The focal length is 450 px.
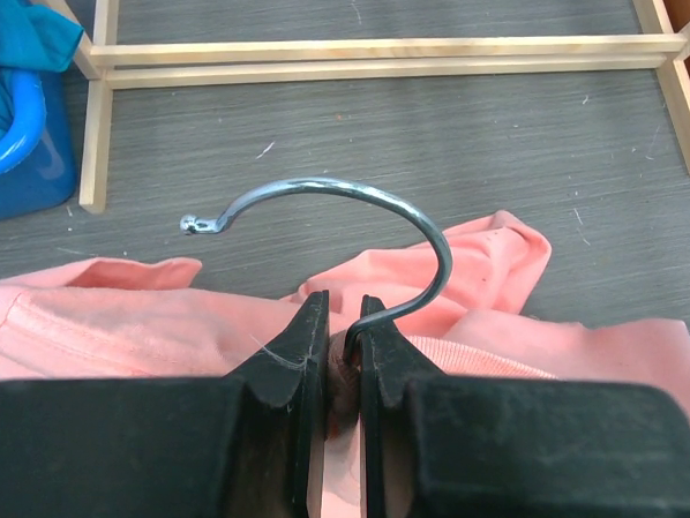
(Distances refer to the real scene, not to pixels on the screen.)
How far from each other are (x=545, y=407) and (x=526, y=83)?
0.52m

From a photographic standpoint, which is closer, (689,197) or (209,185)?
(209,185)

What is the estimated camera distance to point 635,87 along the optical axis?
0.49m

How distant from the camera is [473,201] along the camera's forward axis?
1.435 ft

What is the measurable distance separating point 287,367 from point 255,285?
32.1cm

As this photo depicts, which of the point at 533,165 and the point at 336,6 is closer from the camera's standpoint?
the point at 533,165

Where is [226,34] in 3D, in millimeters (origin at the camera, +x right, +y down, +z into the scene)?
(-124, -237, 471)

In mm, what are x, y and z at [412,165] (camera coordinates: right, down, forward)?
(66, -92, 443)

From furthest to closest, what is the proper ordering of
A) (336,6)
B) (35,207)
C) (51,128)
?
(336,6) > (35,207) > (51,128)

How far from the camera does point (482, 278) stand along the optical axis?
0.37m

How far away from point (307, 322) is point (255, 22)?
0.46 metres

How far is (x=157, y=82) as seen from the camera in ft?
1.44

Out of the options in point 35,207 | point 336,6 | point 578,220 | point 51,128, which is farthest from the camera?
point 336,6

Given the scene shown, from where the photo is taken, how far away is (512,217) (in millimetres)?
419

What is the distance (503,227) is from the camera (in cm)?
38.3

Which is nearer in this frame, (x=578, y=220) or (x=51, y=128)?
(x=51, y=128)

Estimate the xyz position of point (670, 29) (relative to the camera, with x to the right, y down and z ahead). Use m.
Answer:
(0.358, -0.252, 0.488)

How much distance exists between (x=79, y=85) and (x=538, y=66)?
0.47 m

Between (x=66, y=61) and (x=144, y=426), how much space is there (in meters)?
0.37

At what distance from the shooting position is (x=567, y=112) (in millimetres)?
473

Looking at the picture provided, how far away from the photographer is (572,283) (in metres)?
0.42

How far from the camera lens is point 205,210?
417mm

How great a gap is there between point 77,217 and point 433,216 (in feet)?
1.07
